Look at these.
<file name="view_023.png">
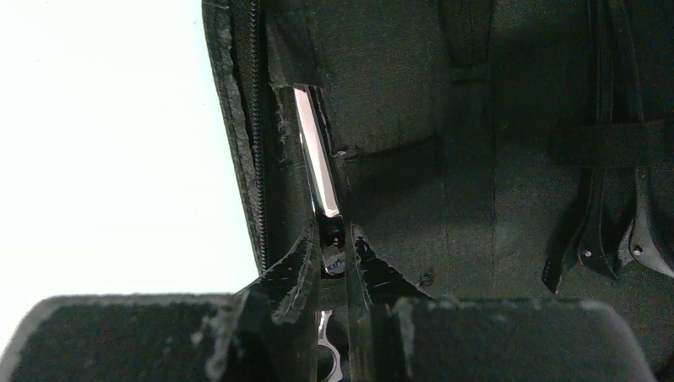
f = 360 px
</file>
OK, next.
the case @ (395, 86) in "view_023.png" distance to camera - 14.1 centimeters.
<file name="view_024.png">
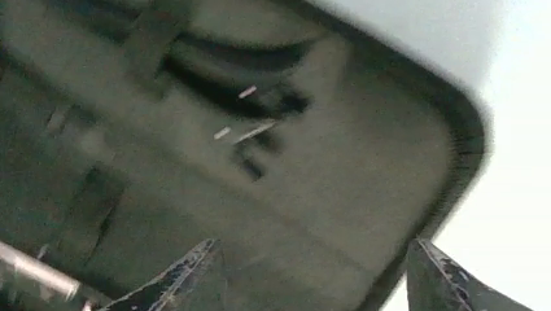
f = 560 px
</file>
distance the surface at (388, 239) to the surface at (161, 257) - 9.8 centimeters.
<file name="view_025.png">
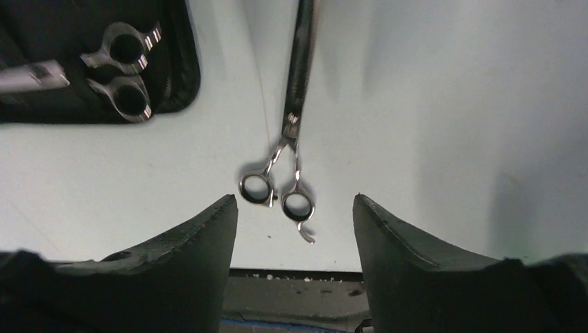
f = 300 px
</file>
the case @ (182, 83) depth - 17.9 centimeters.
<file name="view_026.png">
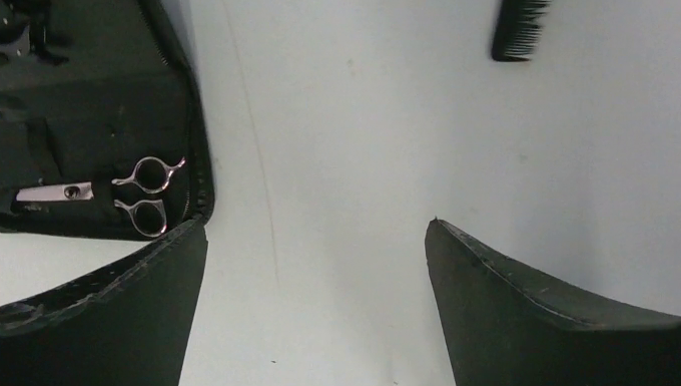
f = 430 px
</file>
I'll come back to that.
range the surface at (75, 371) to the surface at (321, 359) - 25.6 centimeters.
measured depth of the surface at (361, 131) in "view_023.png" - 14.3 centimeters.
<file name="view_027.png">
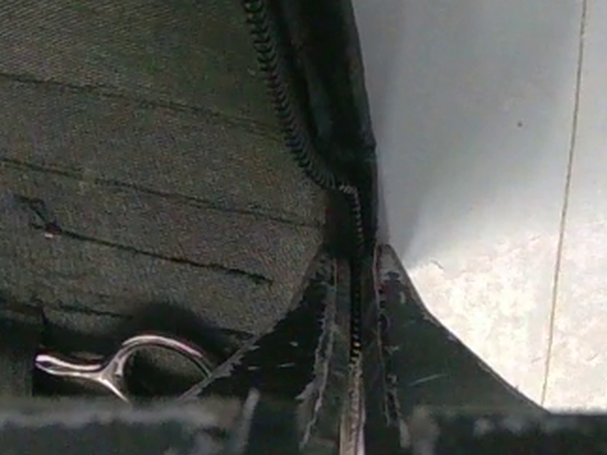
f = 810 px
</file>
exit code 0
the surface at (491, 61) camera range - 12.3 centimeters.
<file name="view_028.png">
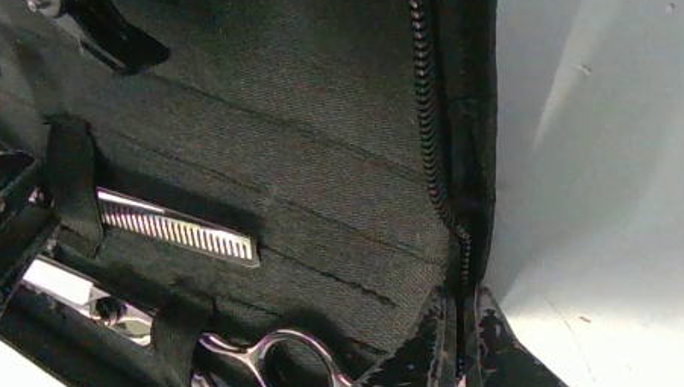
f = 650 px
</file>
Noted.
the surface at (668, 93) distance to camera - 11.3 centimeters.
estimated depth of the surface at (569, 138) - 12.7 centimeters.
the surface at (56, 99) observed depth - 20.0 centimeters.
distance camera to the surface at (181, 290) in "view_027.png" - 16.8 centimeters.
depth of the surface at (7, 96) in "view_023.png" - 11.7 centimeters.
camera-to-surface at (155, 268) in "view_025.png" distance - 6.5 centimeters.
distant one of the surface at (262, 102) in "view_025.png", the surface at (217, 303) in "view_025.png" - The surface at (262, 102) in "view_025.png".
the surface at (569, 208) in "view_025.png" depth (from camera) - 17.9 centimeters.
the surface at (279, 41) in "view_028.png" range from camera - 14.9 centimeters.
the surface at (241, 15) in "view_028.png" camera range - 15.2 centimeters.
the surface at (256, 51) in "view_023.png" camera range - 12.6 centimeters.
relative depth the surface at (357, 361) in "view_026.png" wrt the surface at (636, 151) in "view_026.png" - 7.3 centimeters.
